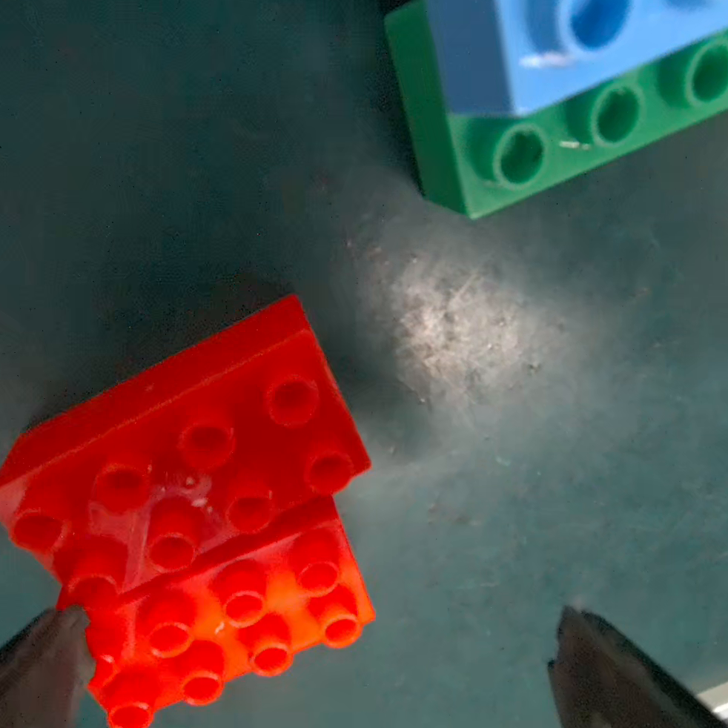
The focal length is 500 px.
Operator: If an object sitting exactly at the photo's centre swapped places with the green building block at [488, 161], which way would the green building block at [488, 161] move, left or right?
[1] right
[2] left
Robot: [2]
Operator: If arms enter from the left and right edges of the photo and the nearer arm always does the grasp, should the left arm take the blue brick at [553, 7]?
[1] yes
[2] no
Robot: [2]
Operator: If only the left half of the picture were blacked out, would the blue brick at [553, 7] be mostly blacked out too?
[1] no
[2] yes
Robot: [1]
